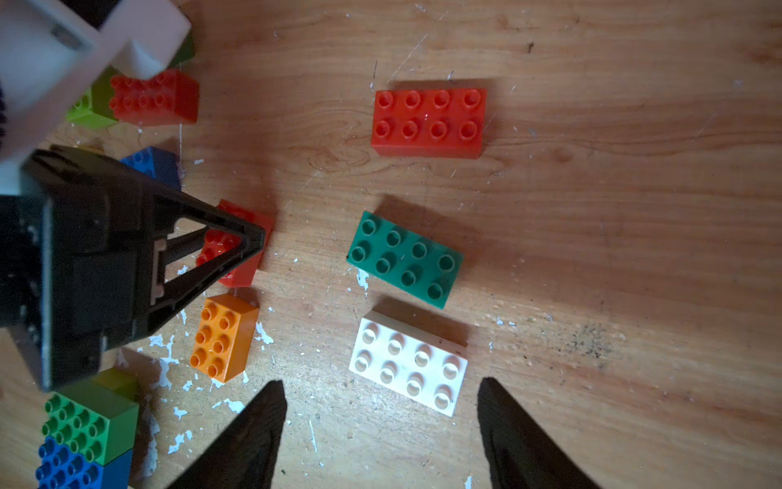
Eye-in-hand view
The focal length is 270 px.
(1) In a mirrored, selfie-style preview of this shot, which way from the orange brick at (229,316) is the dark green brick at (419,265): left or right?
Solution: left
(2) If the dark green brick at (419,265) were moved to the other side of the blue brick at (153,160), which way would it travel in the picture, left or right?
Solution: left
(3) If this picture were rotated 90 degrees clockwise, which of the dark green brick at (419,265) or the blue brick at (153,160) would be further left?
Solution: the dark green brick
(4) If the gripper moved a little to the left in this view, would it get closer to the orange brick at (229,316)?
Solution: yes
